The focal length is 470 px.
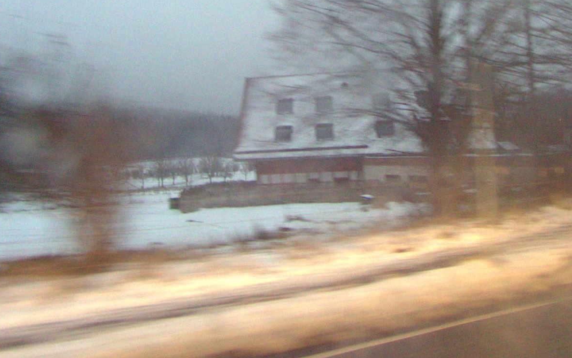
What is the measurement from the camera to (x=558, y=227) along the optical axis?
9.91 m

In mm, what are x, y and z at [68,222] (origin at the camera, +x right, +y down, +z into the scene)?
(-3015, 570, 6588)

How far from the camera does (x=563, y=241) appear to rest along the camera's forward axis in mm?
8139

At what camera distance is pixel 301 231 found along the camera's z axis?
16.0 metres

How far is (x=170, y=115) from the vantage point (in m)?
6.93

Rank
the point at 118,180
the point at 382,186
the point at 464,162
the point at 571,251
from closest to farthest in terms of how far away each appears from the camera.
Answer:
1. the point at 118,180
2. the point at 571,251
3. the point at 464,162
4. the point at 382,186

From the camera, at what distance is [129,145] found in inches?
262

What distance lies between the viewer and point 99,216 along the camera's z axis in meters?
6.64

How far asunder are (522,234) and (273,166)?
3103 cm

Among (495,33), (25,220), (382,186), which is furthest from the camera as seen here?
(382,186)

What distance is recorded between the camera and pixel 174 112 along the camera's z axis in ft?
23.0

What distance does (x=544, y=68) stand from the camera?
423 inches

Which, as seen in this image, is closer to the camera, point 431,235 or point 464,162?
point 431,235

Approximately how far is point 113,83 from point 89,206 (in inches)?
65.3

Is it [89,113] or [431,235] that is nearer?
[89,113]

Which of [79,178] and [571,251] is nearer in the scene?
[79,178]

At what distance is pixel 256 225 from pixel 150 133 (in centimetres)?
904

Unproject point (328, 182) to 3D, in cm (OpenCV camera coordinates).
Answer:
(291, 22, 3302)

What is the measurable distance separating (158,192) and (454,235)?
5255 millimetres

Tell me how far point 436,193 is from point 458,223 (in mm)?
4740

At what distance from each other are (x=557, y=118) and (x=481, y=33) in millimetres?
4048

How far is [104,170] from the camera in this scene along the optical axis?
6.67 meters

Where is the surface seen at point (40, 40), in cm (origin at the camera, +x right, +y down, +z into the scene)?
(-605, -328, 1141)
